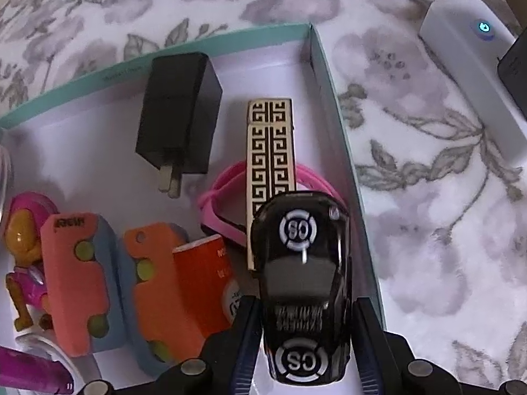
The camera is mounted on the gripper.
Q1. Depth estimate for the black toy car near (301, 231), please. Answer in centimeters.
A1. Roughly 10.2 centimeters.

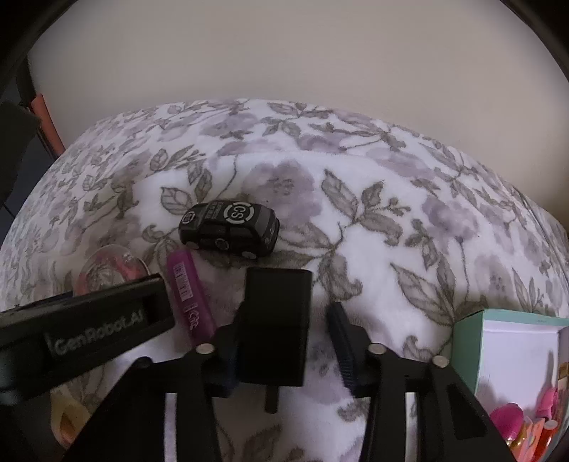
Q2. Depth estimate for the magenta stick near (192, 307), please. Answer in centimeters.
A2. Roughly 11.7 centimeters.

